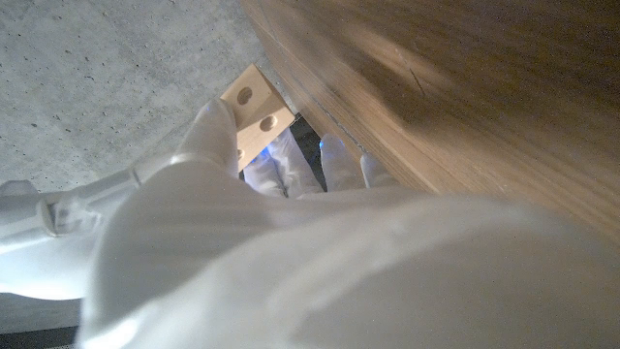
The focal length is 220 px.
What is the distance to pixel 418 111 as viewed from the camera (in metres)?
0.17

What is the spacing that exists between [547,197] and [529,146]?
0.03m

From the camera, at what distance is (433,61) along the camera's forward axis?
0.435ft

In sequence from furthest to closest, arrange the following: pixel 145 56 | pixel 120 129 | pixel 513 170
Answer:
pixel 120 129
pixel 145 56
pixel 513 170

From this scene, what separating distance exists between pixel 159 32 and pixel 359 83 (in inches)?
22.93

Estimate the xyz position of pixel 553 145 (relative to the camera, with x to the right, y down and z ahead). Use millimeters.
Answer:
(116, -14, 101)

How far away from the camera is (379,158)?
0.32 meters

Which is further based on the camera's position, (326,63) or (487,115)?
(326,63)

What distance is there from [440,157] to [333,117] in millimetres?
254

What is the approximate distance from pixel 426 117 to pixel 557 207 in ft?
0.29

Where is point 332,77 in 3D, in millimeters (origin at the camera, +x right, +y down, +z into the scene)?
(37, -127, 294)

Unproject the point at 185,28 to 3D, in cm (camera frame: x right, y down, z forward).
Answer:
(-31.2, -36.2, 56.5)

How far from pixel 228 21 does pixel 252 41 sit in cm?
8.1

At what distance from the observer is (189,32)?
574 mm

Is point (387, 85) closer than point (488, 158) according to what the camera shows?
No

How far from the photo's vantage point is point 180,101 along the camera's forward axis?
676 millimetres

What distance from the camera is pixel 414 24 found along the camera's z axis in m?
0.13

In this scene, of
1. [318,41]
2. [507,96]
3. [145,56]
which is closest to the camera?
[507,96]

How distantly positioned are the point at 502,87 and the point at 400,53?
2.69 inches

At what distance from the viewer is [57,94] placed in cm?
53.2

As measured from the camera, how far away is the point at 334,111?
38.4 cm

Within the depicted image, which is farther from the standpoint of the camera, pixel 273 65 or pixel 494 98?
pixel 273 65

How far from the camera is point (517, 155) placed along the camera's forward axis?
0.395 ft
